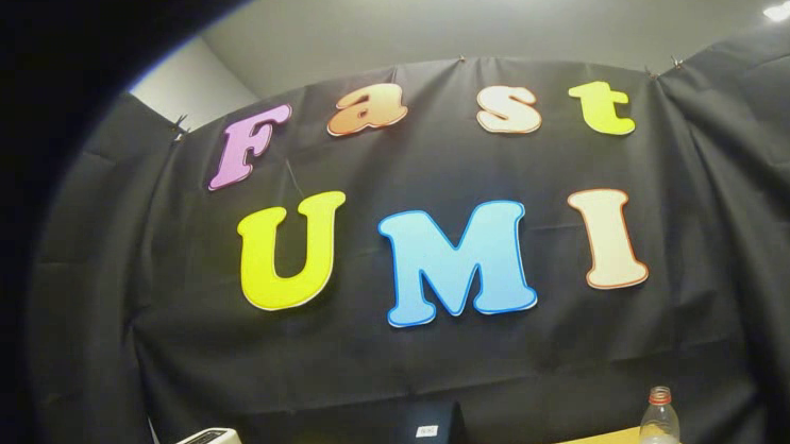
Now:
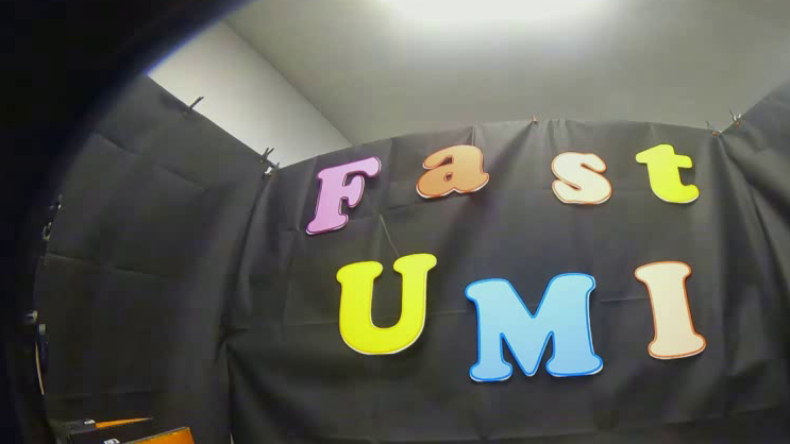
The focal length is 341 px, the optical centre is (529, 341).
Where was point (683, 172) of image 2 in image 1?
[618, 107]
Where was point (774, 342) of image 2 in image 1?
[721, 271]
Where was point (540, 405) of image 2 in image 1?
[470, 348]
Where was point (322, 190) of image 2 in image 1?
[228, 144]
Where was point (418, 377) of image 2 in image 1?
[331, 330]
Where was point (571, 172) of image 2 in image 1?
[498, 103]
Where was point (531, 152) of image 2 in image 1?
[455, 87]
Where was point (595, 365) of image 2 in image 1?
[529, 299]
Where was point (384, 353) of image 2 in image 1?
[290, 306]
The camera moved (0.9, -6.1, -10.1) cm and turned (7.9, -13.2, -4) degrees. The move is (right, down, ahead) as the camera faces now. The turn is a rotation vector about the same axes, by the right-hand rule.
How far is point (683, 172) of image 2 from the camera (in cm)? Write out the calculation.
Match in image 1: (618, 107)
Lens distortion: too large to triangulate
Estimated depth ≈ 88.8 cm
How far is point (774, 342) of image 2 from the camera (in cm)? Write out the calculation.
Match in image 1: (721, 271)
Lens distortion: too large to triangulate
Estimated depth ≈ 77.4 cm
